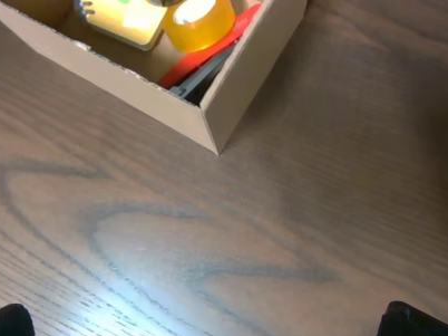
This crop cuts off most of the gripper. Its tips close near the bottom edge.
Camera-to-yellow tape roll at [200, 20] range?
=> Estimated at 0.258 metres.
